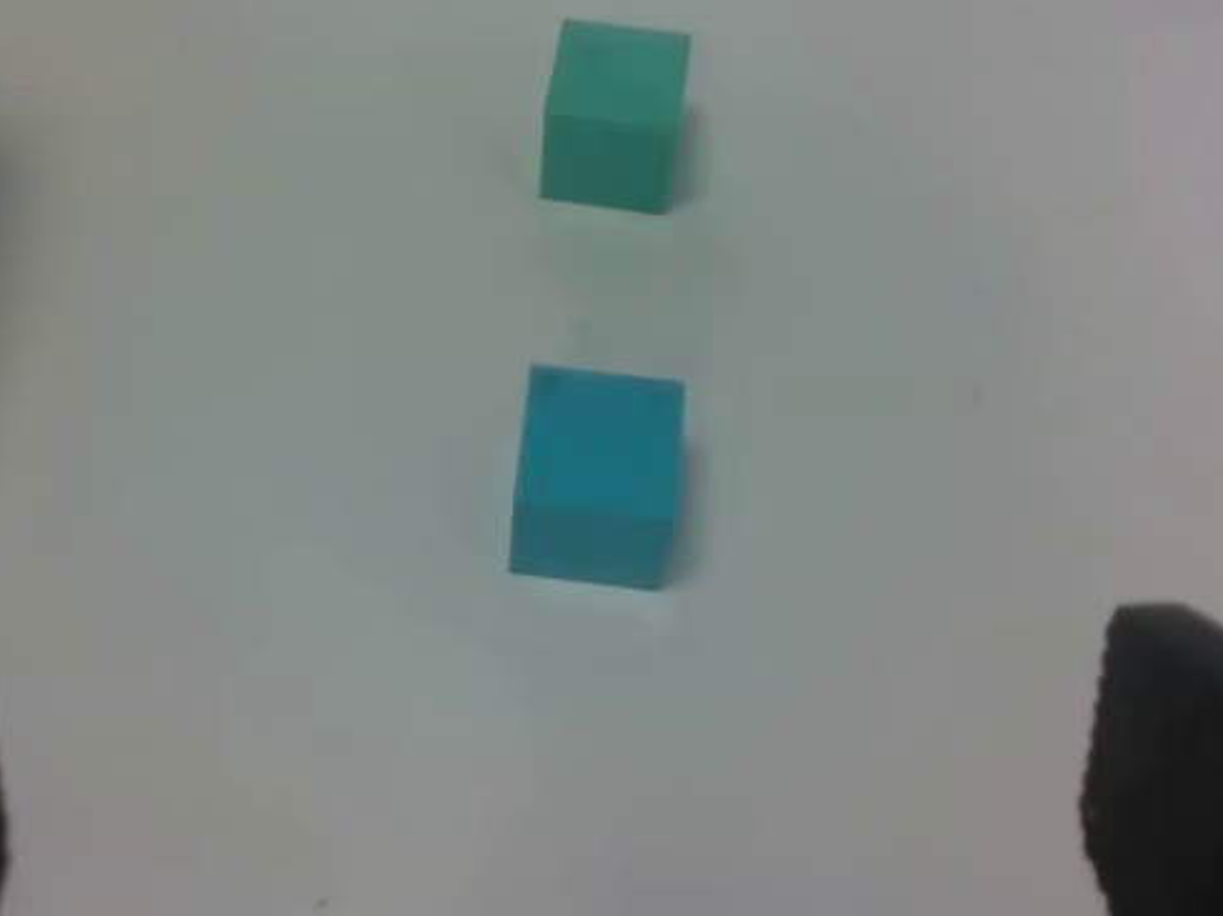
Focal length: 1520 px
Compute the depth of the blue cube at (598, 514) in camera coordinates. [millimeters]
roughly 381 millimeters
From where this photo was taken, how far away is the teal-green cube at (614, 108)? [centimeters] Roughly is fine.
roughly 47 centimeters
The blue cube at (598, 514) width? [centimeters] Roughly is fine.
roughly 4 centimeters
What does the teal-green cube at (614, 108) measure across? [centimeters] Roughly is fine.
roughly 4 centimeters
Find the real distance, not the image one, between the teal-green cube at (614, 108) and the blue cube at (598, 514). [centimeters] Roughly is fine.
roughly 14 centimeters
